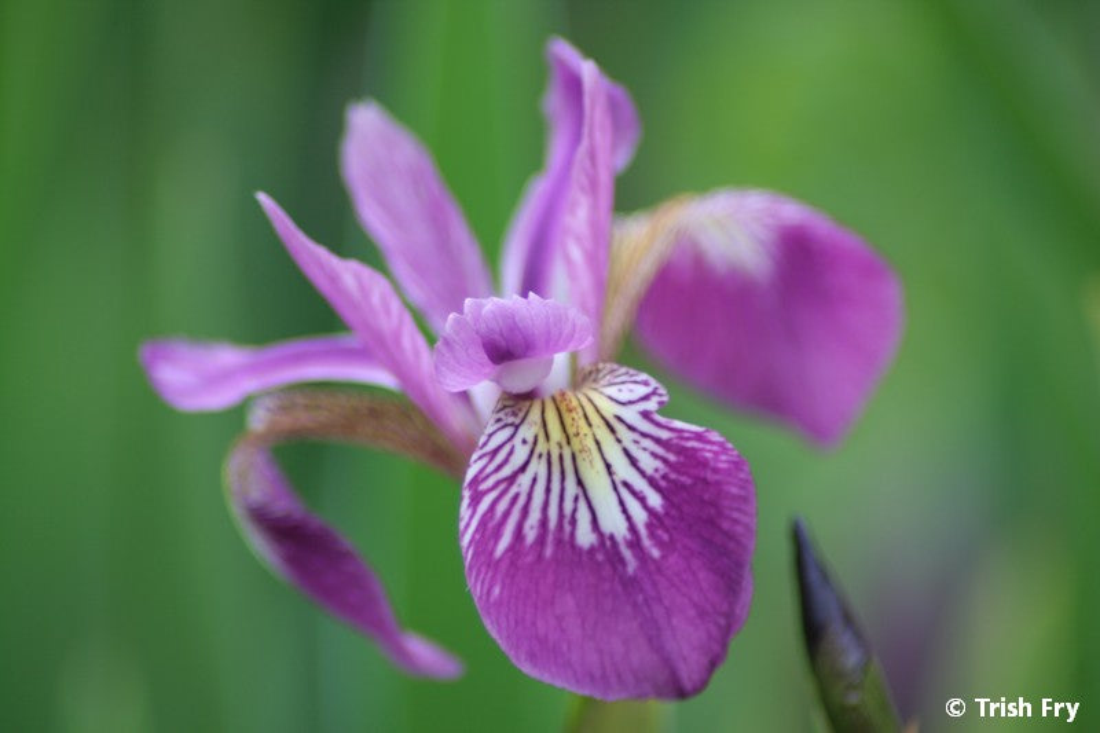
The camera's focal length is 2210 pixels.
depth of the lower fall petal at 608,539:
214 millimetres
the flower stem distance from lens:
249 millimetres
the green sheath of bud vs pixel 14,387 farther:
pixel 14,387
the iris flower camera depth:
240 millimetres
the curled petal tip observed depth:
223 millimetres
